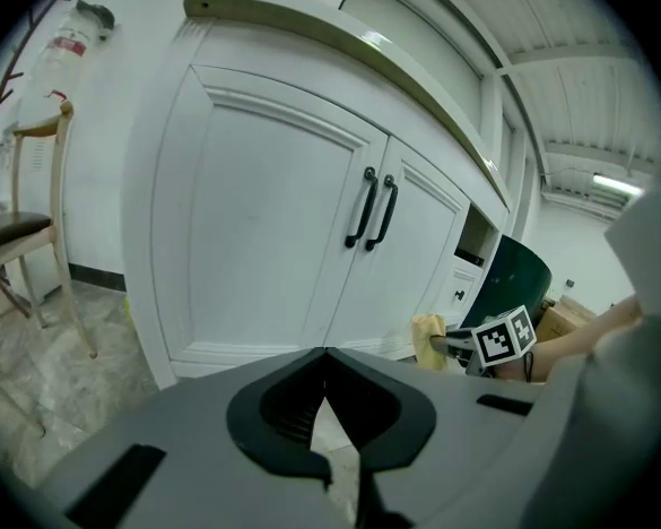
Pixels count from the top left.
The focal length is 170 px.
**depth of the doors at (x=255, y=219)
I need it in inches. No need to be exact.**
8

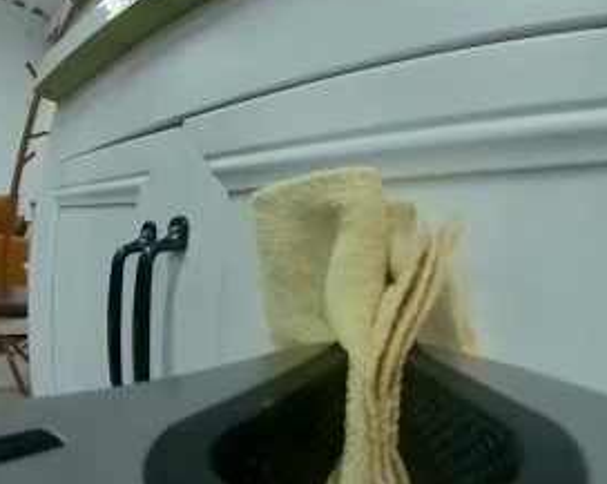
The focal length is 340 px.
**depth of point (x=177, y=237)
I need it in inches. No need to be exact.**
8

